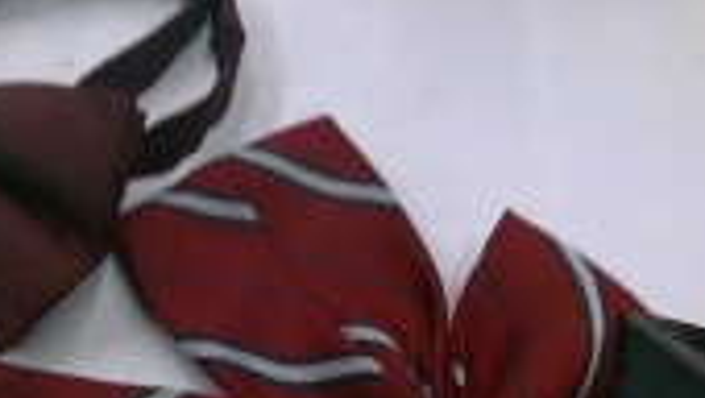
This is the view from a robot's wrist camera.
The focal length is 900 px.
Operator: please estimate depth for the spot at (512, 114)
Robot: 24.1 cm.
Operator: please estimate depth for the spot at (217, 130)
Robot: 22.8 cm.
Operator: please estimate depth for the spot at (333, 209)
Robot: 20.4 cm.
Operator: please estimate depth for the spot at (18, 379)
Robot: 16.7 cm.
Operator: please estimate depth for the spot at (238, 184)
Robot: 20.5 cm.
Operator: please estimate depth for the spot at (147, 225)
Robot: 19.7 cm.
